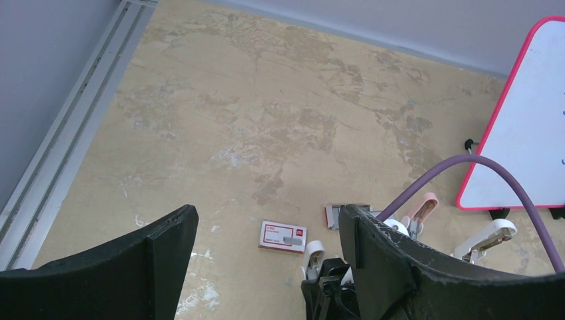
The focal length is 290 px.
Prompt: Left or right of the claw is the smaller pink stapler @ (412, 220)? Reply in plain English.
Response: It's right for the smaller pink stapler @ (412, 220).

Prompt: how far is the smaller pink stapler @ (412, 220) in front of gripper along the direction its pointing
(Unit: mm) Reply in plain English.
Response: Roughly 164 mm ahead of the tips.

